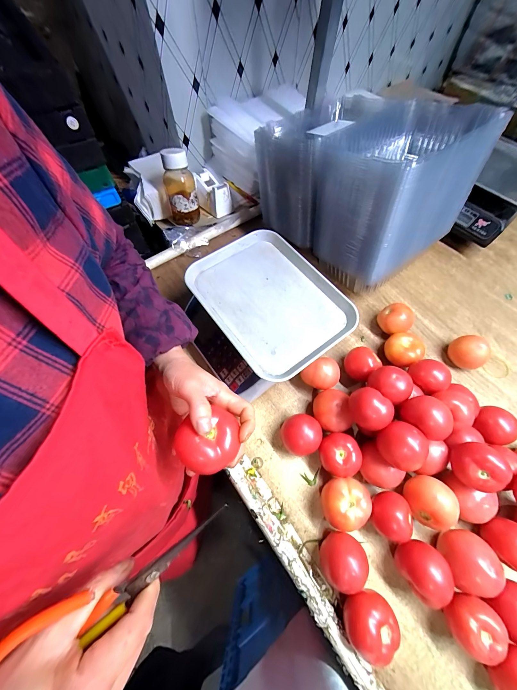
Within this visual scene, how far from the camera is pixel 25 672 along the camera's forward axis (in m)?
0.147

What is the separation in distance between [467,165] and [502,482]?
481 mm

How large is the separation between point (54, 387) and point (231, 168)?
76.1 centimetres

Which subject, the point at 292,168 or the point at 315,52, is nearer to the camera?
the point at 292,168

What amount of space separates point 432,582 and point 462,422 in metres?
0.220

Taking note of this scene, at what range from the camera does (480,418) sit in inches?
17.16

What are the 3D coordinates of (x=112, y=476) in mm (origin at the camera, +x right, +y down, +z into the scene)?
(-120, 108, 202)

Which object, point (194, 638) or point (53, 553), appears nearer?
point (53, 553)

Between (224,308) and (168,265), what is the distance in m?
0.261

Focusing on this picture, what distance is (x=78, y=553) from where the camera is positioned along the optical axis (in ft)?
0.638

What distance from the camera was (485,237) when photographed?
1.916 ft

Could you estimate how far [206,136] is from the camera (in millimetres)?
709

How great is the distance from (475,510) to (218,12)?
114.9 cm

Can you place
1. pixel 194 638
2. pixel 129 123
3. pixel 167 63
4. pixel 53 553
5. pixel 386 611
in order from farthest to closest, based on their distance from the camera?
pixel 129 123
pixel 194 638
pixel 167 63
pixel 386 611
pixel 53 553

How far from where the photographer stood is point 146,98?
0.725 meters

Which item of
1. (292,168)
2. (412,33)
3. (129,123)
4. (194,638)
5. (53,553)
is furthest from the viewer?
(129,123)

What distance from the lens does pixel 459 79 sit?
949 mm

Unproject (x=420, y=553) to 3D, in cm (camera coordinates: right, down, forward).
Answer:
(22.9, 29.4, 34.9)

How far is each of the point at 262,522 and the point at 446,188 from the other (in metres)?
0.609

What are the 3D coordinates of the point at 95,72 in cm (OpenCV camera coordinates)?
(-61.6, -103.0, 93.4)

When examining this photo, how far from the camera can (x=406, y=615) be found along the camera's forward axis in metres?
0.352

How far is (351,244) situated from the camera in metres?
0.463
